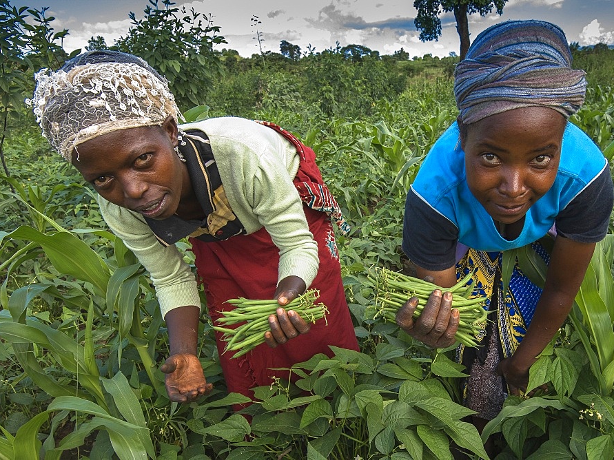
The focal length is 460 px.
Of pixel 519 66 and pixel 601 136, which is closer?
pixel 519 66

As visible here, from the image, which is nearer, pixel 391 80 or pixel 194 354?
pixel 194 354

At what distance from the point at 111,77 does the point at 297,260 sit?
712mm

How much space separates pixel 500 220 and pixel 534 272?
0.43 m

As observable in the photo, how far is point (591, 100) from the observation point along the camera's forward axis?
7253mm

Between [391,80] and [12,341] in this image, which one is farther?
[391,80]

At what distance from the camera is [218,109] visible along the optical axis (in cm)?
938

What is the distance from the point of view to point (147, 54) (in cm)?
487

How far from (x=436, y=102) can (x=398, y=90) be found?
442cm

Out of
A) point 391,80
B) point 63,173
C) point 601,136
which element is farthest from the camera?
point 391,80

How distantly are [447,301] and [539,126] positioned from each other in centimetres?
47

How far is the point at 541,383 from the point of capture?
137 cm

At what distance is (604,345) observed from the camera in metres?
1.41

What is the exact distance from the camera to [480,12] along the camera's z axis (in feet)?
50.2

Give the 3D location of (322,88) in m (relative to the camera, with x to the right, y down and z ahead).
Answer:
(0.31, -2.76, 8.97)

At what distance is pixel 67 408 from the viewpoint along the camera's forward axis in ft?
3.90

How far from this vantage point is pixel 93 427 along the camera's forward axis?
1.25 meters

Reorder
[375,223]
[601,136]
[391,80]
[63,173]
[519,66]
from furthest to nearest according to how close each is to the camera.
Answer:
[391,80], [63,173], [601,136], [375,223], [519,66]

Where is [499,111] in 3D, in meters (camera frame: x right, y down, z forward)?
(0.44, -0.27, 1.05)

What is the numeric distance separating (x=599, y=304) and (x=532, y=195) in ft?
1.74

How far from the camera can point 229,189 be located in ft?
4.75

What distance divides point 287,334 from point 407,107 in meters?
8.39

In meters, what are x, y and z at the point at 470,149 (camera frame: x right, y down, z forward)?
(0.41, -0.20, 1.14)
